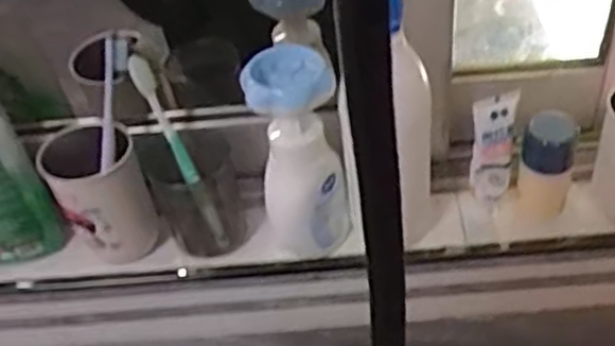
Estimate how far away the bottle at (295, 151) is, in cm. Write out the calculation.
Edge pixels: (279, 44), (322, 257)
Real span ≈ 18.4 cm
Span in pixels = √((322 - 279)² + (257 - 44)²) = 217 px
Focal length ≈ 720 px
Depth = focal length × real span / span in pixels = 720 × 18.4 / 217 = 61.1 cm
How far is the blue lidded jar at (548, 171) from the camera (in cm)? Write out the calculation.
Edge pixels: (555, 110), (537, 219)
Real span ≈ 10.2 cm
Span in pixels = √((555 - 537)² + (219 - 110)²) = 110 px
Depth = focal length × real span / span in pixels = 720 × 10.2 / 110 = 66.8 cm
